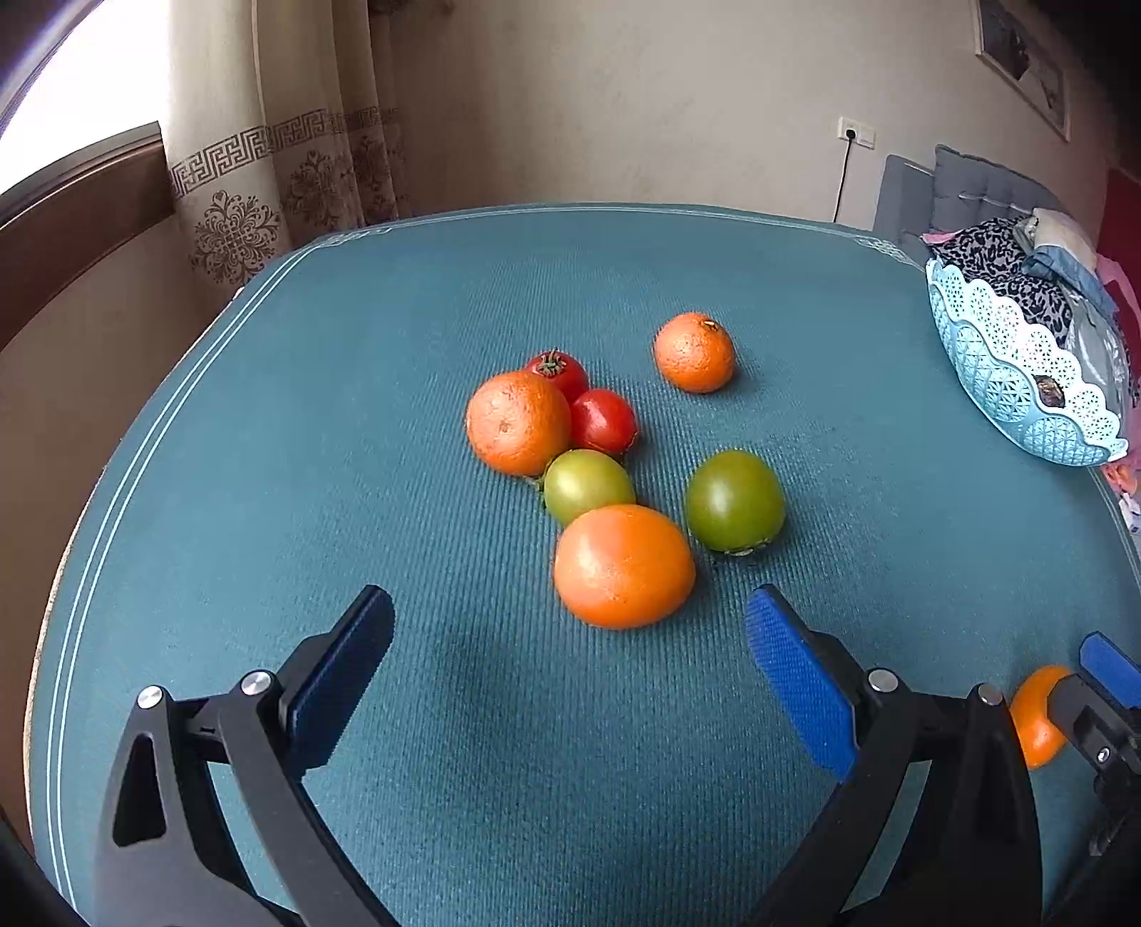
Query: First claim: the smooth orange fruit at (x=624, y=561) is nearer the camera than the oval orange fruit at (x=695, y=355). Second claim: the oval orange fruit at (x=695, y=355) is nearer the camera than the smooth orange fruit at (x=624, y=561). Which is false, the second claim or the first claim?
Result: The second claim.
Query: With equal real widths, which would appear narrower in the image: the smooth orange fruit at (x=624, y=561) or the oval orange fruit at (x=695, y=355)?
Result: The oval orange fruit.
